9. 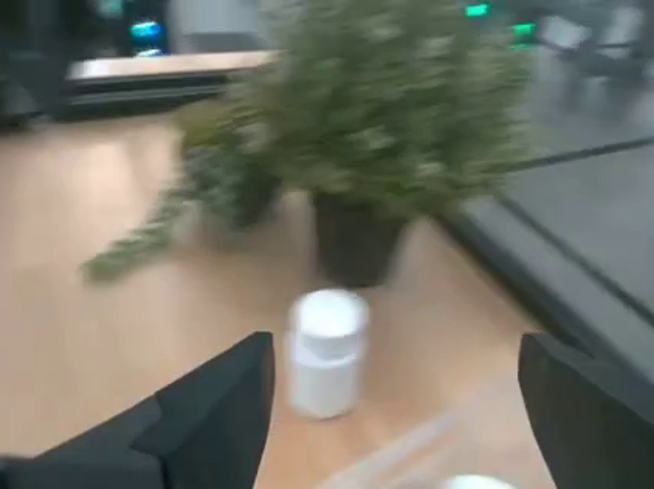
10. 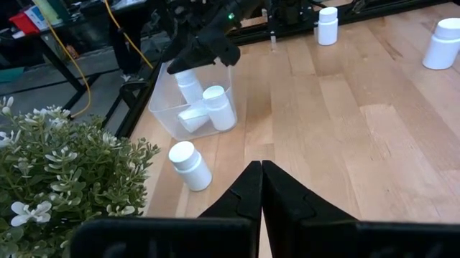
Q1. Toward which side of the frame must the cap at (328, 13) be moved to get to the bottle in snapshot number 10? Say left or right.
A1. left

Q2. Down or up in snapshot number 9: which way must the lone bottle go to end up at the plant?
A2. up

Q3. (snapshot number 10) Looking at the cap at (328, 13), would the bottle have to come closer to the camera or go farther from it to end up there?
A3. farther

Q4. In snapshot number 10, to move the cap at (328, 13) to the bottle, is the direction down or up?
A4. down

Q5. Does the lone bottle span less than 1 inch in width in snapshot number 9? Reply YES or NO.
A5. NO

